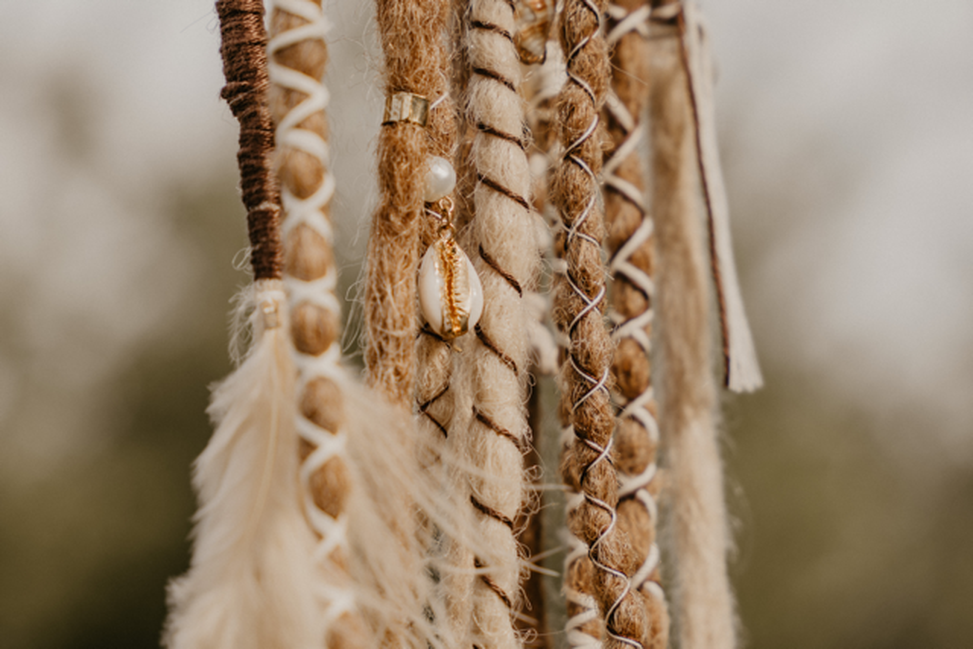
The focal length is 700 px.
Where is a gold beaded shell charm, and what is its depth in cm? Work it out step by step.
Pixel: (449, 280)
Opposite edges: (440, 199), (455, 338)
Size in the image = sqrt((455 - 440)^2 + (338 - 199)^2) = 140 px
Actual size: about 2.6 cm
Depth = focal length * actual size / size in the image = 700 * 2.6 / 140 = 13.0 cm
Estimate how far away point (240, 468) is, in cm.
12.3
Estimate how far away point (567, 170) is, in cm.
14.3
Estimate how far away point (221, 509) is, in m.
0.12
